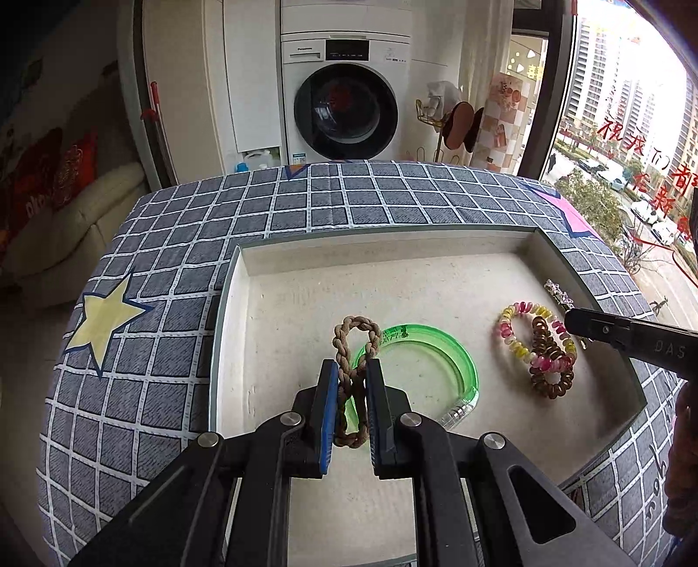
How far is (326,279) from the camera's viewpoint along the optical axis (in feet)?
0.70

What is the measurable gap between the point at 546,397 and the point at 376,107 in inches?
46.26

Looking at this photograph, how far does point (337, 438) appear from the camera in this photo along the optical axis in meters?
0.11

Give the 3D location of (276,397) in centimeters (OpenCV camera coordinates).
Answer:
(-4.6, 6.0, 15.1)

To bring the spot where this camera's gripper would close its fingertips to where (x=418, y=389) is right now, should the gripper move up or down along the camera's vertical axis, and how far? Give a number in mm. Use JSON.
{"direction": "down", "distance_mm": 21}

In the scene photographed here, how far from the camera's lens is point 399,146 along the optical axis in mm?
1225

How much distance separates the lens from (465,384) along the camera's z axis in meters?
0.15

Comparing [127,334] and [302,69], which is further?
[302,69]

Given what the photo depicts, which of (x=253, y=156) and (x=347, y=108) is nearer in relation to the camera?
(x=347, y=108)

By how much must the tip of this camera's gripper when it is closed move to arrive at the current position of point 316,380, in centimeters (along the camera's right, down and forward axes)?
(-2.2, 1.5, 2.9)

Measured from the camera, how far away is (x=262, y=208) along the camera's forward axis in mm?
288

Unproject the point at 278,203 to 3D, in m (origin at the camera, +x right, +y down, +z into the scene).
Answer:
(-0.087, -0.113, 0.297)

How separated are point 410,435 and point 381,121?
1204 mm

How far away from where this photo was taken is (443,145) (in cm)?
111.8

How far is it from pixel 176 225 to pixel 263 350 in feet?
0.74

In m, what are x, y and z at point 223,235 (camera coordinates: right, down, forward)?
(-0.137, -0.067, 0.258)

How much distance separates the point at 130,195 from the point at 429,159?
1.48 metres

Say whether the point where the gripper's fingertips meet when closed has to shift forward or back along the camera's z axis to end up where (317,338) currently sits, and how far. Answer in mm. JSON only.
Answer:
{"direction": "forward", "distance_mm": 47}

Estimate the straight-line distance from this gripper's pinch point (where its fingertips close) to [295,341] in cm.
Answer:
6.0

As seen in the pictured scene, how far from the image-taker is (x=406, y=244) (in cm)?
21.9

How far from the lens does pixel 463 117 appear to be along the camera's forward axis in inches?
34.84

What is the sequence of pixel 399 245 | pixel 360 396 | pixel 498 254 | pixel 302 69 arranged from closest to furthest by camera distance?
pixel 360 396, pixel 399 245, pixel 498 254, pixel 302 69

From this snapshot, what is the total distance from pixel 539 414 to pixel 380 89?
118.4 cm

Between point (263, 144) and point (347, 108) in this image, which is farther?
point (263, 144)

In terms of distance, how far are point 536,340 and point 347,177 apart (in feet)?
0.98

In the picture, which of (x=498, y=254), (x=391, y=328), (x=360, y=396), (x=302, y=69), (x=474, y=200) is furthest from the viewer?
(x=302, y=69)

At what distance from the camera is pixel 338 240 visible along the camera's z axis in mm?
206
